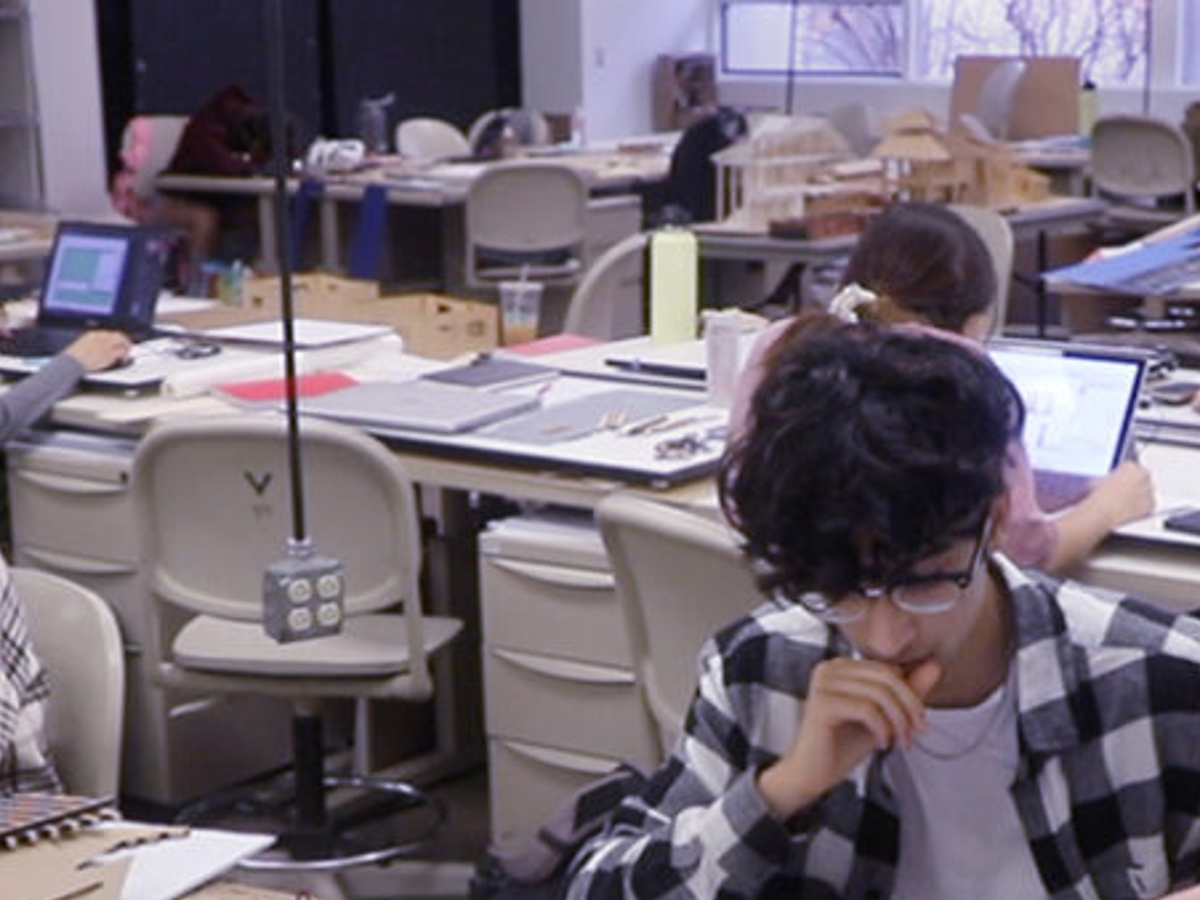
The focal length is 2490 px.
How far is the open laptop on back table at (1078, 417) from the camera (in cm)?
336.1
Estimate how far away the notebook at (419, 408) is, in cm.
393.6
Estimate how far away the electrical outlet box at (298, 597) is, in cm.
229.1
